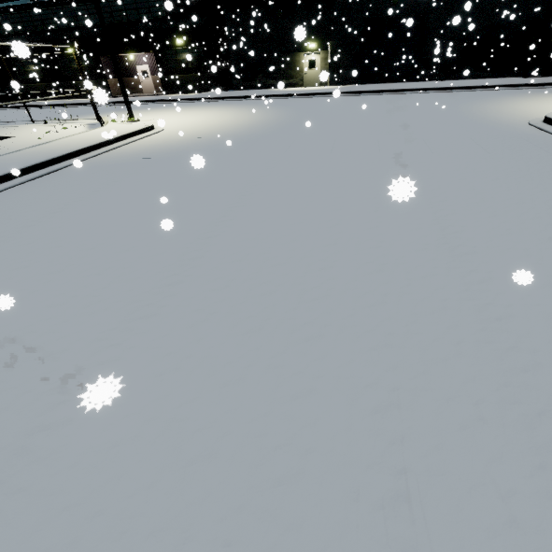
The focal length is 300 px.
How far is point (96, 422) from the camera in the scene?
8.03 feet

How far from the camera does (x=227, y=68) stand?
1199 inches

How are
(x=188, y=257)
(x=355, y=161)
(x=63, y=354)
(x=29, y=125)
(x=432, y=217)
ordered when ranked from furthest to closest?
1. (x=29, y=125)
2. (x=355, y=161)
3. (x=432, y=217)
4. (x=188, y=257)
5. (x=63, y=354)

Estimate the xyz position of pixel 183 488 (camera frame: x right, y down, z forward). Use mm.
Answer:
(-624, 1436, 2032)

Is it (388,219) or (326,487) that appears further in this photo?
(388,219)

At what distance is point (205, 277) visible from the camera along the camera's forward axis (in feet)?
13.2

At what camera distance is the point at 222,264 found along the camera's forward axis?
426cm

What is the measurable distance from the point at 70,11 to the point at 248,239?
3856 cm

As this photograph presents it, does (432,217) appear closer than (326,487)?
No

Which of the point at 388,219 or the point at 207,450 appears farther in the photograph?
the point at 388,219

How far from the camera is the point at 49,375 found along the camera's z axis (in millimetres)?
2876

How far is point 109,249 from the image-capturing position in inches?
191

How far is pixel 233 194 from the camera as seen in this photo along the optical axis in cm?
652

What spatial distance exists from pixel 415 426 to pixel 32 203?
8522 mm

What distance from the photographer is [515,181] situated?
6145 millimetres

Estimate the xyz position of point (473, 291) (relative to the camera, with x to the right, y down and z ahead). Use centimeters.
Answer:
(230, 19, 344)

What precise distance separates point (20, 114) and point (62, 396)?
1225 inches

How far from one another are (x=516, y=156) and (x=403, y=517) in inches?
357

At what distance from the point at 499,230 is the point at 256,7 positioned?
30.3 meters

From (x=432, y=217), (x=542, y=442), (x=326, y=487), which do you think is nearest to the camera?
(x=326, y=487)

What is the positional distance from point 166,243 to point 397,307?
11.9ft

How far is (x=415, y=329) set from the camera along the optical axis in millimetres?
3036

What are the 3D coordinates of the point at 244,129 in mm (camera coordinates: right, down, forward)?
(-1356, -6310, 12905)
